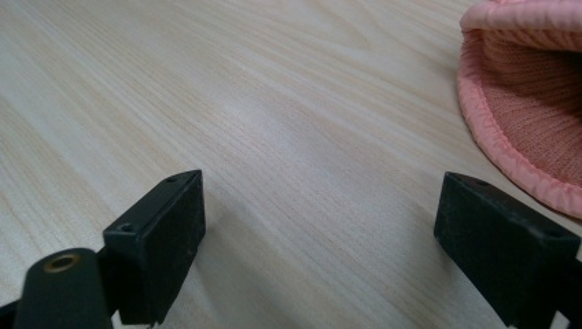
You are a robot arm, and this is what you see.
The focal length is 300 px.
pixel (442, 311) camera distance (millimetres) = 91
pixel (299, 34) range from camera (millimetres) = 152
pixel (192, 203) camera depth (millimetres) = 82
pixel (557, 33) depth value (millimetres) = 83
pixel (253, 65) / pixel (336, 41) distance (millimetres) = 44
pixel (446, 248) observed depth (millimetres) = 91
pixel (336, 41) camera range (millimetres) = 149
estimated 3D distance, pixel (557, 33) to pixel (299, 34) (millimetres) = 102
